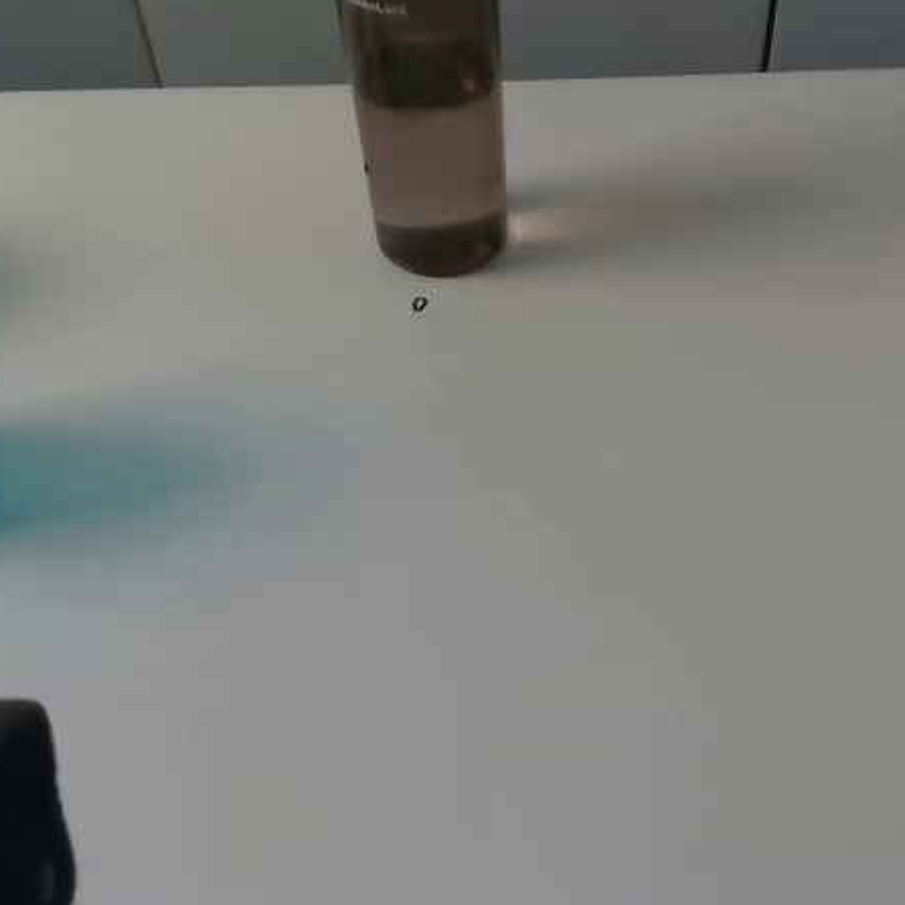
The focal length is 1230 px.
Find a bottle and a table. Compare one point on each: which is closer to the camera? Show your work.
Bottle: pixel (432, 116), depth: about 46.3 cm
Table: pixel (754, 543), depth: about 40.8 cm
Depths: 40.8 < 46.3
Closer: table
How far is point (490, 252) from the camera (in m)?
0.521
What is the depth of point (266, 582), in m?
0.404
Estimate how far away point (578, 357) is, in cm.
47.7
